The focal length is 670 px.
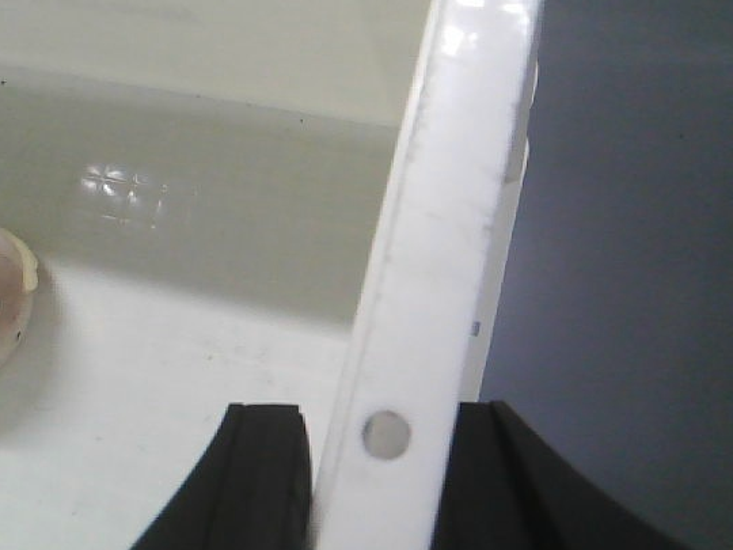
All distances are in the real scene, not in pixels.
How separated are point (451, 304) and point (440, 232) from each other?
0.41 inches

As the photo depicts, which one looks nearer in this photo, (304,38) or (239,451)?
(239,451)

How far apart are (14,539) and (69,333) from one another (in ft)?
0.331

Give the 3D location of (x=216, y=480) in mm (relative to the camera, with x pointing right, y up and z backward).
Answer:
(-19, -26, -87)

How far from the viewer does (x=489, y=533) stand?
3.14 inches

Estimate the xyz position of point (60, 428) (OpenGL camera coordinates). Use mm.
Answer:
(-142, -71, -315)

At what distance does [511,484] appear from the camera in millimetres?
89

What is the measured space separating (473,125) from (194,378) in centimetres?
24.1

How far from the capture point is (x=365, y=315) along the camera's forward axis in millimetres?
90

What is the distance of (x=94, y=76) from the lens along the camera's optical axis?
0.387 meters

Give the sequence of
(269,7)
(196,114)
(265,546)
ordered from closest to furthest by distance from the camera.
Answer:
(265,546), (269,7), (196,114)

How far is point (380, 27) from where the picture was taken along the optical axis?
251 mm

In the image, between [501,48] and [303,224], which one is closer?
[501,48]

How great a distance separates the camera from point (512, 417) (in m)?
0.102

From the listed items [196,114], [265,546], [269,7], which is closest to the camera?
[265,546]

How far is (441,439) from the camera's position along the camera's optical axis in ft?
0.280

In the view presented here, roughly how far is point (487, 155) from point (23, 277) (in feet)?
0.822

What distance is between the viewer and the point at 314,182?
1.095 ft

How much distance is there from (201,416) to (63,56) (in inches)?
8.54

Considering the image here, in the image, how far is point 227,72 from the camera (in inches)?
13.23

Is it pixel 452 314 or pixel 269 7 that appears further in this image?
pixel 269 7

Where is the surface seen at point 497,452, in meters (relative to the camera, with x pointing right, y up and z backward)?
(0.018, -0.025, -0.095)

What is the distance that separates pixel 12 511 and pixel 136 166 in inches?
7.10
